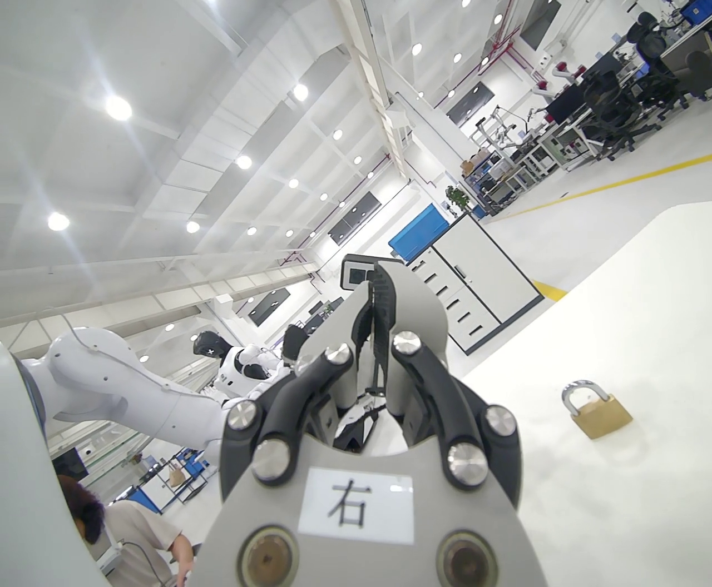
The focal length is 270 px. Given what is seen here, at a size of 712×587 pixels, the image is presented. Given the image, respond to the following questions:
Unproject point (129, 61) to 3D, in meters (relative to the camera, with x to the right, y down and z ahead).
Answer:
(-2.402, -2.213, 2.383)

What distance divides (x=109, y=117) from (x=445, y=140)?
557.9cm

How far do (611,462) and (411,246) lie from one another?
6.988ft

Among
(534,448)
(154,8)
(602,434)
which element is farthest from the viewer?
(154,8)

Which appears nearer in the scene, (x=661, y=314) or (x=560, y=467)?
(x=560, y=467)

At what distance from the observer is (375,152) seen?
701.5cm

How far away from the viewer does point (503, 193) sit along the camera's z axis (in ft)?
20.133

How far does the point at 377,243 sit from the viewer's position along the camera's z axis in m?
6.784

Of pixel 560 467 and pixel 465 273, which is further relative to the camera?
pixel 465 273

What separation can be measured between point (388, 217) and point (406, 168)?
1305mm

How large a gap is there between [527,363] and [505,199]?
6.768 m

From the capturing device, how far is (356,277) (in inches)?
11.25

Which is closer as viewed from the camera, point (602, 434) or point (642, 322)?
point (602, 434)

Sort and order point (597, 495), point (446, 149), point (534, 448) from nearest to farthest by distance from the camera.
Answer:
point (597, 495), point (534, 448), point (446, 149)

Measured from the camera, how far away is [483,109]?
6472mm

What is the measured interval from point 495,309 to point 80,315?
19.895 ft

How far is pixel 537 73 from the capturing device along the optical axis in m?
5.865

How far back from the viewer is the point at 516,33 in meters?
5.940

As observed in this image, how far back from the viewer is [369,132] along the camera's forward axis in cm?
651.9

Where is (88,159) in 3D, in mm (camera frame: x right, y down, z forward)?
(-3281, -1414, 2816)

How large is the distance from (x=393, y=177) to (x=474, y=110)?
258.4cm

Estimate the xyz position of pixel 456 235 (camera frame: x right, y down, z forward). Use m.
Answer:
(0.709, -0.337, 2.031)

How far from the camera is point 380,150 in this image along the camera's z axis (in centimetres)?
704.6
